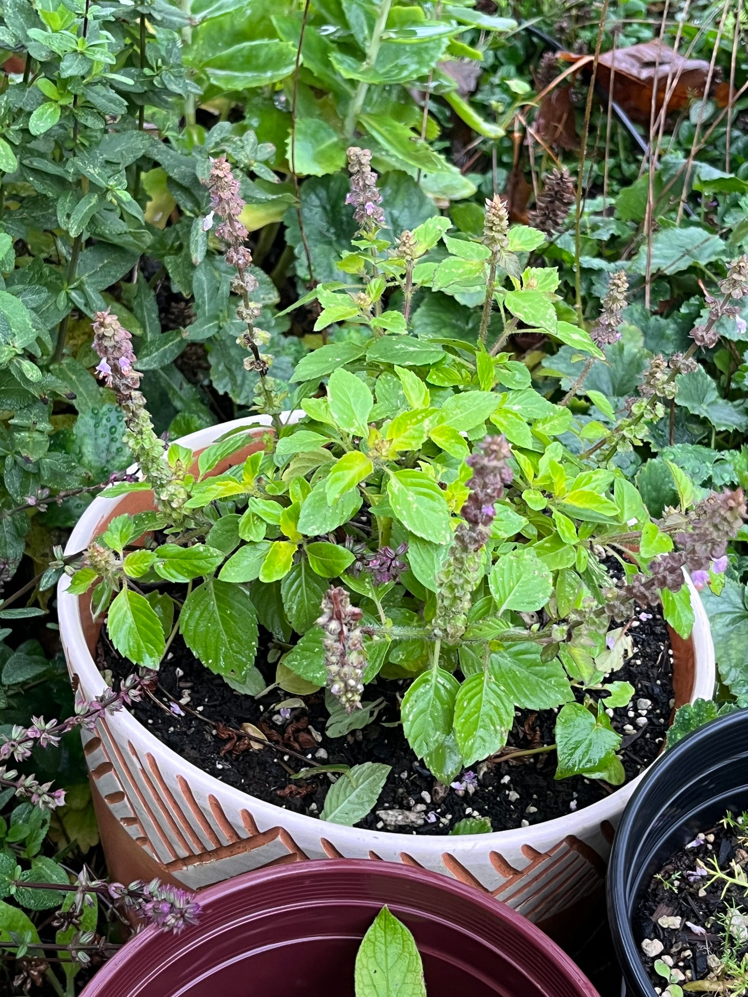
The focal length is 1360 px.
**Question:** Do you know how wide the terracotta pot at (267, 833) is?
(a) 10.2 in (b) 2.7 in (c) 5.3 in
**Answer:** a

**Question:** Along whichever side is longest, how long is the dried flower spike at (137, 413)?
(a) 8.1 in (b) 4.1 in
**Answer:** b

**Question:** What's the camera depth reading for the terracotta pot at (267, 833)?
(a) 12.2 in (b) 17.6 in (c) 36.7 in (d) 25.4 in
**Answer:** d

